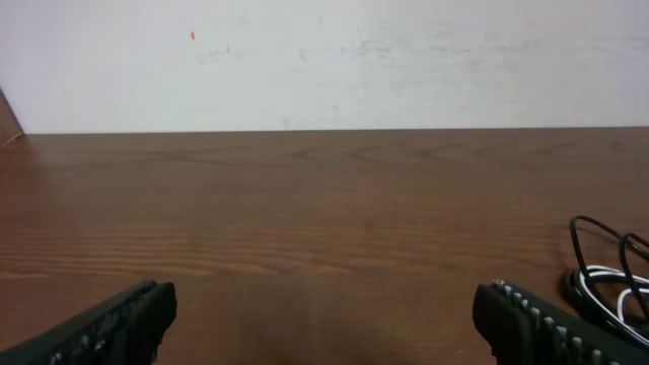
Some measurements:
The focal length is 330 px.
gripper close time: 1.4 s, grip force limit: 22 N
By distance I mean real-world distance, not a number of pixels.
What's the as-the-crow-flies distance from point (159, 56) to point (389, 296)?
~51.2 cm
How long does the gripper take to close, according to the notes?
The gripper takes 1.4 s to close.
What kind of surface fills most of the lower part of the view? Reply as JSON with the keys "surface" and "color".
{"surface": "wood-grain tabletop", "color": "brown"}
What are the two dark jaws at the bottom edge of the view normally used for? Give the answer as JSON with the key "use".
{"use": "gripping and holding objects"}
what is distance between the pale wall at (325, 61) and point (144, 71)
~30.2 cm
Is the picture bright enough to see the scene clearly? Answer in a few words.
Yes, it's evenly lit
Point (159, 56) or point (535, 196), which one's closer?
point (535, 196)
Depth to the pale wall at (325, 61), please.
~54.4 cm
